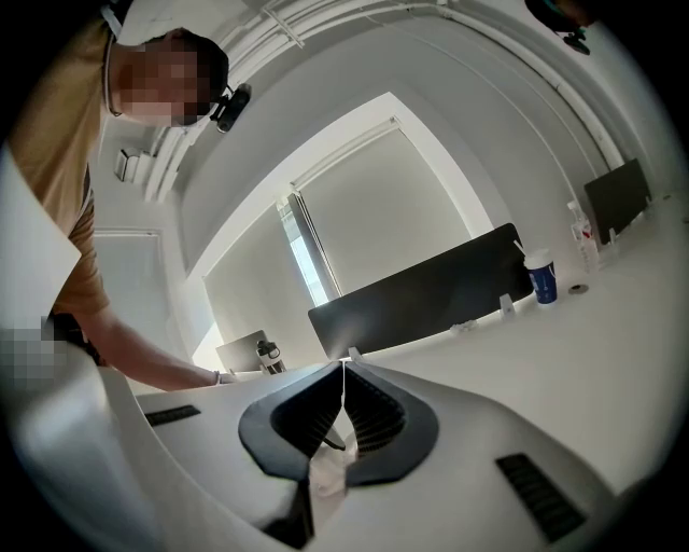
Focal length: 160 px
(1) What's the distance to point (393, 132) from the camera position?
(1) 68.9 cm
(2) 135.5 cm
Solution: 1
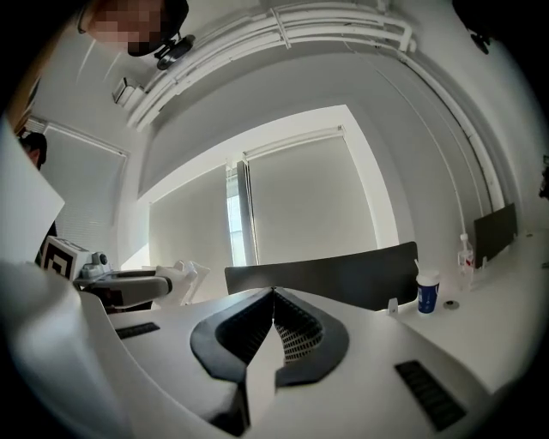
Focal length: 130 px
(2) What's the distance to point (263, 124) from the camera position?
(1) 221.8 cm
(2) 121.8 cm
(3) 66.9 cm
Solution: 3
